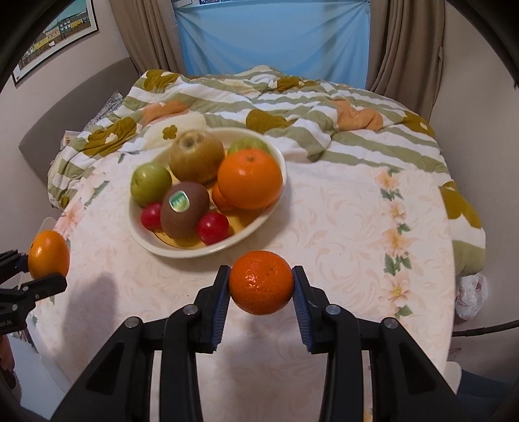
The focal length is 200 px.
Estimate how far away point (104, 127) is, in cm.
73.2
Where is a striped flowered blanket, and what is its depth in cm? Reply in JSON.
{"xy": [292, 97], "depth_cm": 76.6}
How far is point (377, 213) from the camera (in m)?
0.21
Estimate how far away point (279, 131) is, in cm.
50.9
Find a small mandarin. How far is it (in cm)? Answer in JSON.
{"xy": [261, 282], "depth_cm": 9.8}
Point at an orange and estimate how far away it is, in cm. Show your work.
Pixel: (248, 183)
Endpoints: (217, 182), (282, 177)
Apparent span = sqrt((282 - 217)^2 + (182 - 177)^2) = 65 px
Actual span: about 5.6 cm
Depth = focal length * actual span / apparent span = 200 * 5.6 / 65 = 17.2 cm
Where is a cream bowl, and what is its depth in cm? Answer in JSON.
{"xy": [208, 252], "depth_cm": 16.4}
